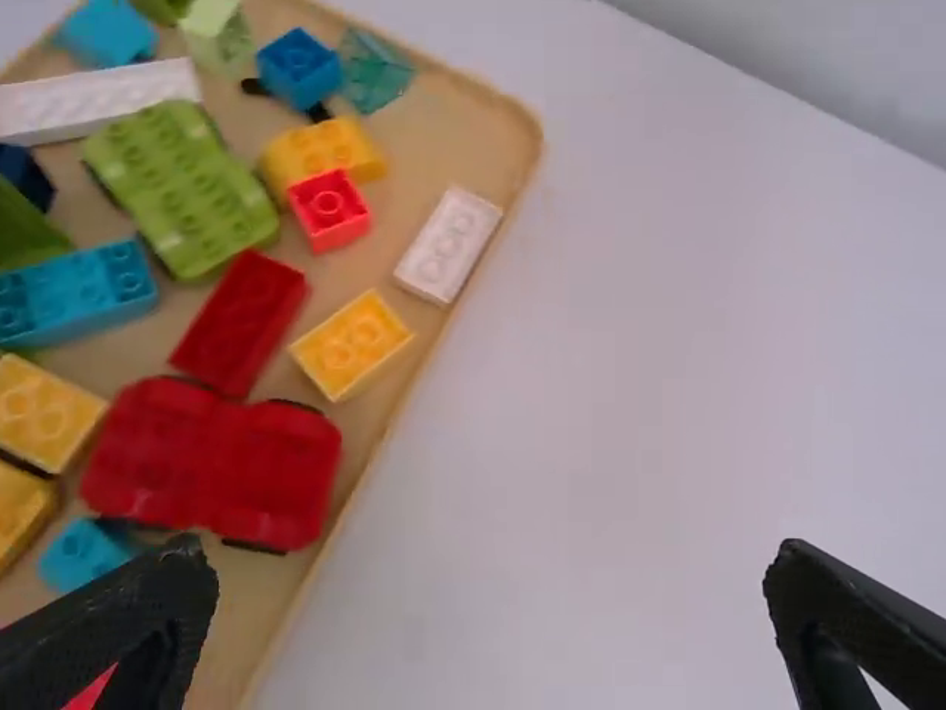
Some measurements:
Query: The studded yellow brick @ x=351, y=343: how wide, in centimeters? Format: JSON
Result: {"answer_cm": 3.3}
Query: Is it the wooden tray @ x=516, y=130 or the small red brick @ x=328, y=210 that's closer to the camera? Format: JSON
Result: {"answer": "small red brick"}
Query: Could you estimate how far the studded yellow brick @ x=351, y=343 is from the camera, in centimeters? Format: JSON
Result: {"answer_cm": 26.2}
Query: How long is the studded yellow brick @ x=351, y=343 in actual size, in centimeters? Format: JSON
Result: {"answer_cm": 4.8}
